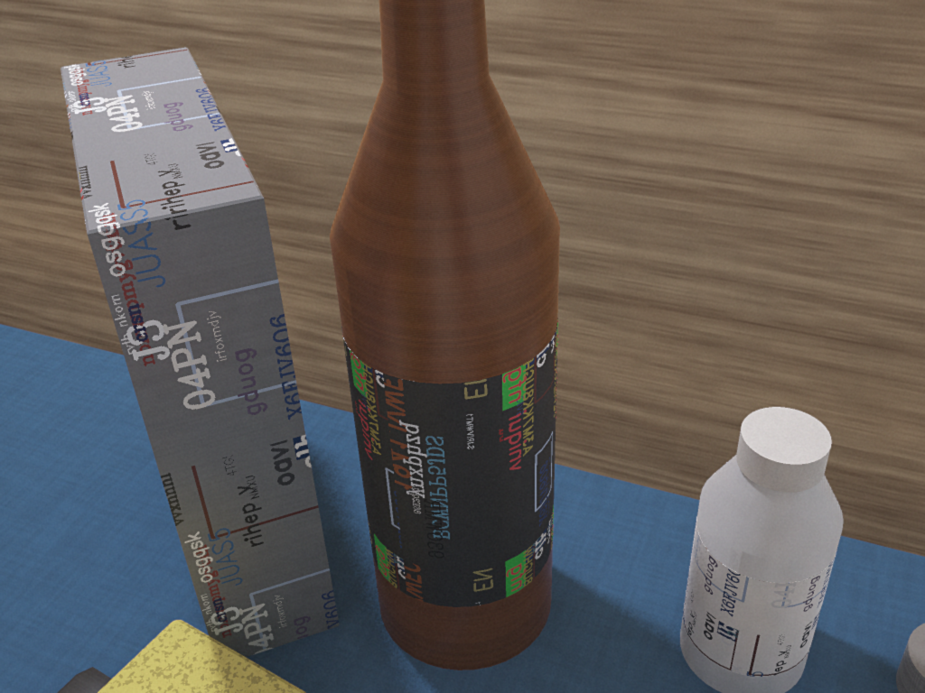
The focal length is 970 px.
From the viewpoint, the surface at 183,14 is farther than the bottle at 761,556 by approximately 9.9 in.
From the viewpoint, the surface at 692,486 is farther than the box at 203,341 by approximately 12.6 in.
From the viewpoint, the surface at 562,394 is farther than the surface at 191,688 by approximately 11.2 in.
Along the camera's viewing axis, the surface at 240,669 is 14.1 in out.
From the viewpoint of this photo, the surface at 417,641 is 15.6 in away.
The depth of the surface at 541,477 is 14.1 in.
